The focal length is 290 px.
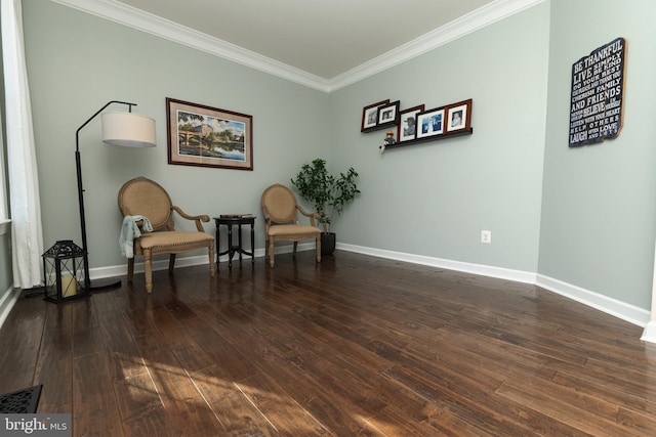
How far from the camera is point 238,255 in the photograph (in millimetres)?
3656

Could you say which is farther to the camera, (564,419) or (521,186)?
(521,186)

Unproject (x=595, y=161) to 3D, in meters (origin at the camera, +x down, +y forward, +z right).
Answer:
(-0.41, 2.08, 1.89)

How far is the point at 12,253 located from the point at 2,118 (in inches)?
39.4

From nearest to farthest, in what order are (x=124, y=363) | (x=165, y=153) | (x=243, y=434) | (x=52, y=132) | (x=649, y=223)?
1. (x=243, y=434)
2. (x=124, y=363)
3. (x=649, y=223)
4. (x=52, y=132)
5. (x=165, y=153)

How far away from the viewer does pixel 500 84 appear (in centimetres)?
276

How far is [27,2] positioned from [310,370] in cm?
358

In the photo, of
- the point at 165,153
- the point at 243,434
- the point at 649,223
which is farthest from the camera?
the point at 165,153

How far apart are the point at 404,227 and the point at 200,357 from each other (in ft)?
9.07

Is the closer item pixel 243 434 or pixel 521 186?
pixel 243 434

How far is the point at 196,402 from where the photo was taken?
105 centimetres

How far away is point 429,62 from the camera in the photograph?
130 inches

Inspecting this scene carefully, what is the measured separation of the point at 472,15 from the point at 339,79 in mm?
1917

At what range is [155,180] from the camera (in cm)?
304

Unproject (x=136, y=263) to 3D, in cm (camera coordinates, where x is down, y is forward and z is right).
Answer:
(45, 291, -189)

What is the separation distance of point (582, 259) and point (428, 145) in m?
1.77

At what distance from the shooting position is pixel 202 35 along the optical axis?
322 centimetres

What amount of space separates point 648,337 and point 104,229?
4.03 metres

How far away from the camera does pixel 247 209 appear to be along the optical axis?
12.3ft

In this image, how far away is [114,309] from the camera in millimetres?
1949

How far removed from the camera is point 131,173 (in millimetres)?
2908

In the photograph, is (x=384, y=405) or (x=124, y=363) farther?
(x=124, y=363)

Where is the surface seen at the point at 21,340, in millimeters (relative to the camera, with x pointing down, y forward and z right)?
(626, 1510, -1576)
